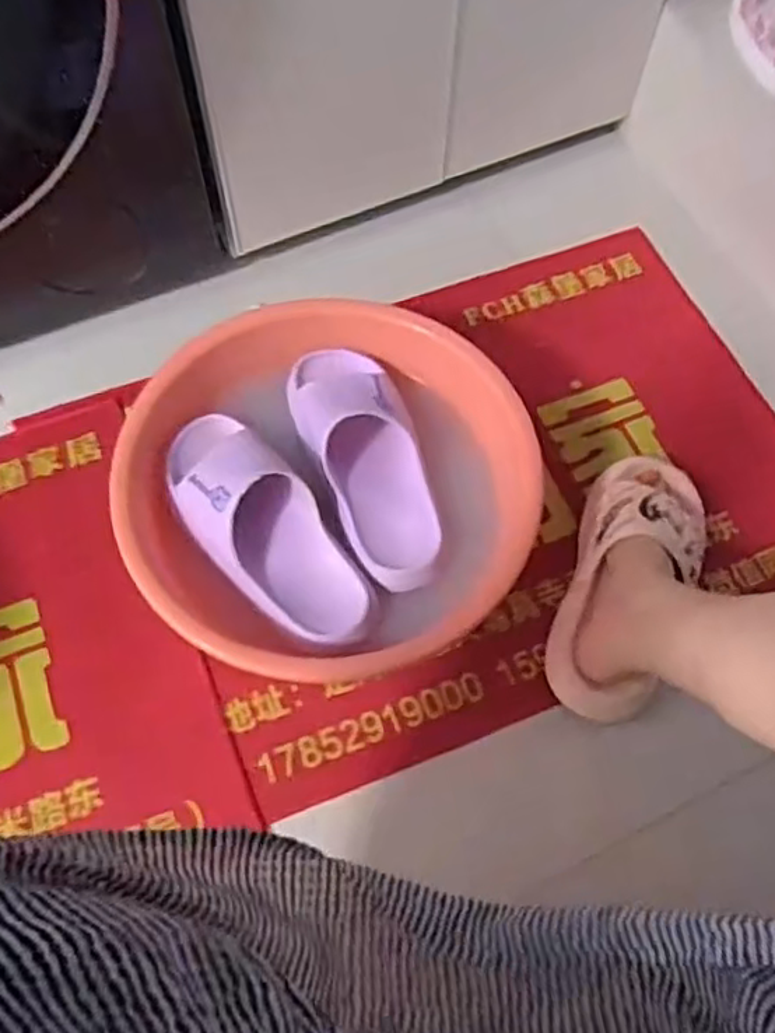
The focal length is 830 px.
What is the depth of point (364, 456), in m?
0.734
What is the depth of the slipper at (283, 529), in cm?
72.2
